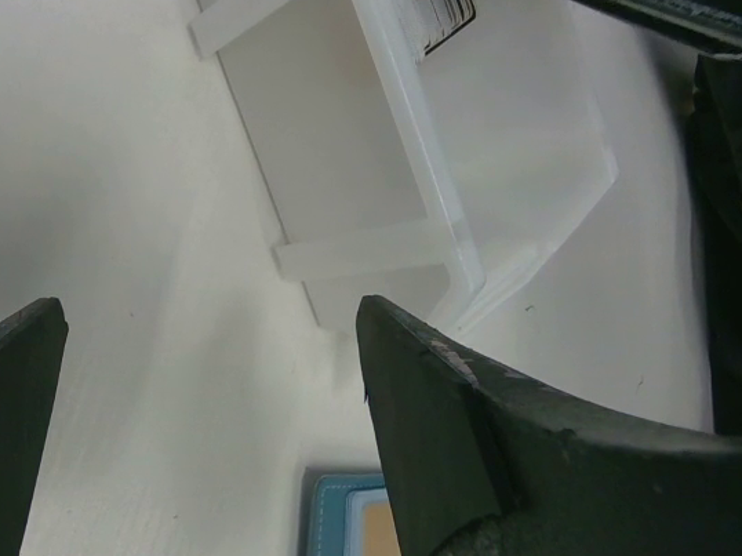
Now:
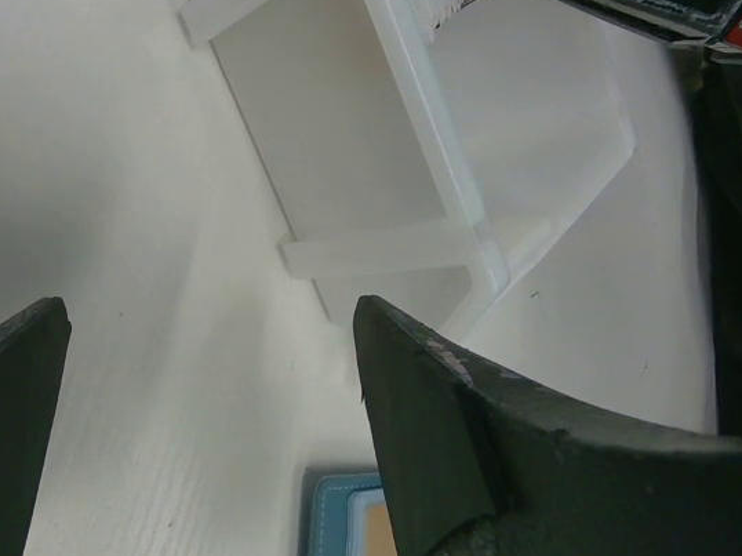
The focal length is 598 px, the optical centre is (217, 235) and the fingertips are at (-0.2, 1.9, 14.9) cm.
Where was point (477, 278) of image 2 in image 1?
[455, 275]
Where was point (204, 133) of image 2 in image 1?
[209, 140]
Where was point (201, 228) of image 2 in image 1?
[199, 232]
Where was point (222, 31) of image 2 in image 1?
[228, 42]
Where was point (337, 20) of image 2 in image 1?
[335, 34]
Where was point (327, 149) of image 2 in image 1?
[323, 158]
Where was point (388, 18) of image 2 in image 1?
[380, 34]
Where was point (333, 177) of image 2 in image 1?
[326, 184]
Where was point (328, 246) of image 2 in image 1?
[320, 248]
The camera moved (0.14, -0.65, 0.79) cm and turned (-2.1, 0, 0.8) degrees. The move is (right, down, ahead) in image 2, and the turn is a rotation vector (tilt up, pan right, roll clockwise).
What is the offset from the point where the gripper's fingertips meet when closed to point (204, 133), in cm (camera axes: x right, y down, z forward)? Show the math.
Match in image 1: (209, 140)
Lens distortion: small, but there's too little parallax to triangulate reliably
Estimated depth ≈ 20.6 cm
Right of the camera = (x - centre x) · depth / focal length = (204 - 217) · 20.6 / 598 = -0.4 cm
Down from the camera = (y - centre y) · depth / focal length = (133 - 235) · 20.6 / 598 = -3.5 cm
Offset = (right, down, depth) - fingertips = (-0.4, -3.5, 20.6) - (-0.2, 1.9, 14.9) = (-0.2, -5.4, 5.7) cm
Is that point where the fingertips would close? no
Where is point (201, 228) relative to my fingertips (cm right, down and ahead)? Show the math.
Match in image 1: (199, 232)
Lens distortion: small
With the camera's turn undone = (199, 232) rotated by (2.1, 0, -0.8) degrees = (199, 210)
Parallax in y = 210 - 228 = -18 px
Pixels from centre = 210 - 235 = -25 px
Depth = (focal length · move down - pixels from centre · move ahead) / parallax = (598 · (-0.65) - (-25) · 0.79) / (-18) = (-388.7 - (-19.75)) / (-18) = -368.95 / (-18) = 20.5 cm
Right of the camera = (x - centre x) · depth / focal length = (201 - 217) · 20.5 / 598 = -0.5 cm
Down from the camera = (y - centre y) · depth / focal length = (228 - 235) · 20.5 / 598 = -0.2 cm
Offset = (right, down, depth) - fingertips = (-0.5, -0.2, 20.5) - (-0.2, 1.9, 14.9) = (-0.3, -2.1, 5.6) cm
Is that point where the fingertips would close? no
